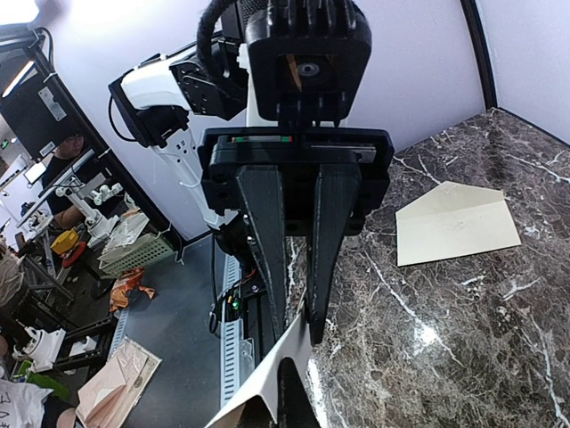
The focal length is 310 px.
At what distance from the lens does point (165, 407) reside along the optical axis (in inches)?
18.47

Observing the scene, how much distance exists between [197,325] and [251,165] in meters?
0.553

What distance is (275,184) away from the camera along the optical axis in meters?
0.135

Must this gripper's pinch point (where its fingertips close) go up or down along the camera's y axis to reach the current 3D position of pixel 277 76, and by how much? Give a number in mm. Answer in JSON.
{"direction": "up", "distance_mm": 97}

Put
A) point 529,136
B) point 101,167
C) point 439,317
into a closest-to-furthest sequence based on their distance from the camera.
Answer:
point 439,317 < point 529,136 < point 101,167

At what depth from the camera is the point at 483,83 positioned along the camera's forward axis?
668 mm

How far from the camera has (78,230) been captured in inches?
97.97

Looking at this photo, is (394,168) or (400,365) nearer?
(400,365)

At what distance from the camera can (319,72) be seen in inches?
3.52

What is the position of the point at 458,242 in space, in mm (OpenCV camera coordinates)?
(306, 47, 451)

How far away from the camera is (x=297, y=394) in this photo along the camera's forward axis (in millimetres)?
70

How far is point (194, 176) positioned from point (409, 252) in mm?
390

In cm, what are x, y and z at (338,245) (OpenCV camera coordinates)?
(2.6, 1.3, 12.7)

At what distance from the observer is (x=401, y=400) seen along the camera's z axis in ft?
1.054

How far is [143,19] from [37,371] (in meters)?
1.072

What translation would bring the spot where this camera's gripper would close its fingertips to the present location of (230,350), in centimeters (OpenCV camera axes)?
(-8.5, 19.5, 42.1)

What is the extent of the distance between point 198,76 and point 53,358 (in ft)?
3.174

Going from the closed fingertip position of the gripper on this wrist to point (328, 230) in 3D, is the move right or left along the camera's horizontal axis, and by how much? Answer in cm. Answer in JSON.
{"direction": "right", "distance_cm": 2.2}

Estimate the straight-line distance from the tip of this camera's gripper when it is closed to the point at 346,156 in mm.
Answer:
98

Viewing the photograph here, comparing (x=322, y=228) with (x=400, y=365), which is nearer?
(x=322, y=228)

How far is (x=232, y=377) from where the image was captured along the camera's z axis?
46.6 cm

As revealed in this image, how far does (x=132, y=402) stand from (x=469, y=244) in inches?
27.96

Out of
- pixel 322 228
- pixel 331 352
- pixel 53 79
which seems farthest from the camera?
pixel 53 79

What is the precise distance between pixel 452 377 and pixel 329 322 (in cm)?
21.8

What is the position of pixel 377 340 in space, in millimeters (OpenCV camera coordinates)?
(148, 184, 406)

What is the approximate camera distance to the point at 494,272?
37.8cm

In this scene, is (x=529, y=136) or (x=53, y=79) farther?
(x=53, y=79)
